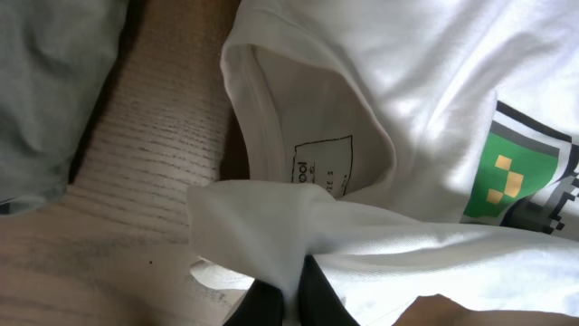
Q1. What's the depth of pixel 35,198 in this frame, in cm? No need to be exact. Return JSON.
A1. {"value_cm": 15}

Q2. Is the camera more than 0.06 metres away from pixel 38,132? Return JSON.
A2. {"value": true}

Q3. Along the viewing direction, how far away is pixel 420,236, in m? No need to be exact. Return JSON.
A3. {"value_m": 0.17}

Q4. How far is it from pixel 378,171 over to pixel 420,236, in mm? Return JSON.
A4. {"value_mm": 47}

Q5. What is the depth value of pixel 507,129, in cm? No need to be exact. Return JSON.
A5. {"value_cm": 19}

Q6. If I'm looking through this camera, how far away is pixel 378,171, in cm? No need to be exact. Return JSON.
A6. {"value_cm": 19}

